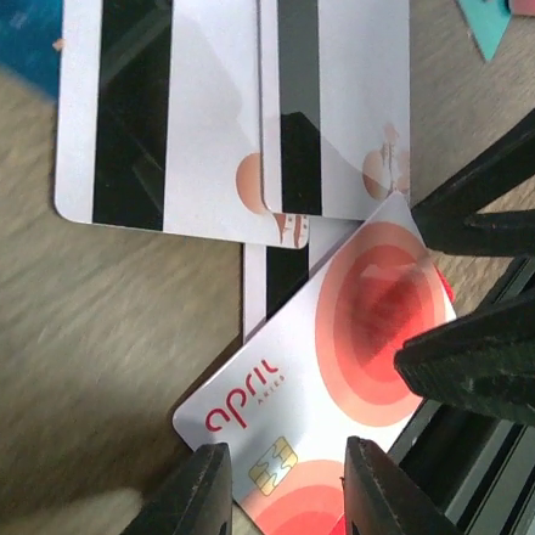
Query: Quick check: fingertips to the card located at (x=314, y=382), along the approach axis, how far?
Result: Approx. 2.2 cm.
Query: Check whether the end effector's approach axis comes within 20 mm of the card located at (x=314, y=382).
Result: Yes.
